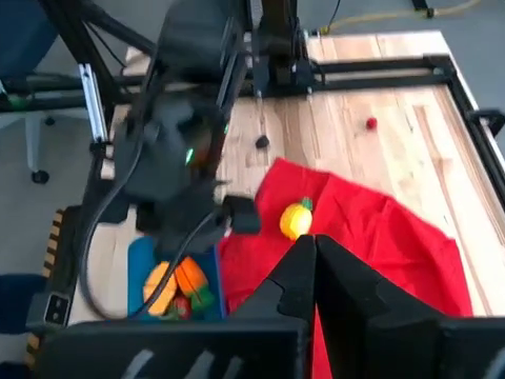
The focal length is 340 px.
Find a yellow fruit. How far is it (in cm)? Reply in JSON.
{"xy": [296, 218], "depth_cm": 54.5}
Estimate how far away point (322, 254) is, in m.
0.09
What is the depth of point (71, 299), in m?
0.52
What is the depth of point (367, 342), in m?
0.06
